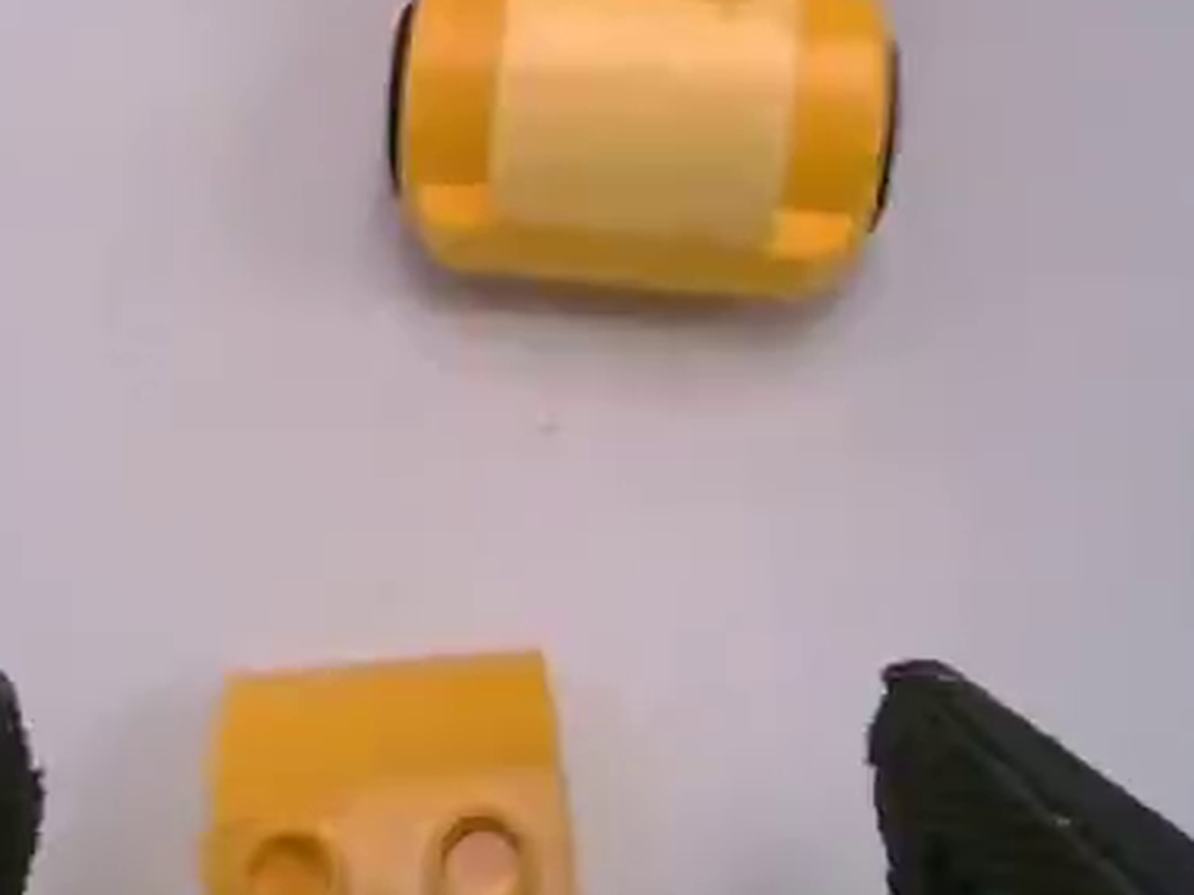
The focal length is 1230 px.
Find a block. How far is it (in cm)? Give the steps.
Position in the image: (397, 880)
Edge pixels: (202, 841), (573, 841)
Apparent size = 573 - 202 = 371 px
Actual size: about 3.2 cm
Distance = focal length * actual size / apparent size = 1230 * 3.2 / 371 = 10.6 cm
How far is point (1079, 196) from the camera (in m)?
0.169
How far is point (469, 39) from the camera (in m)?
0.144
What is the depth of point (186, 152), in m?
0.180
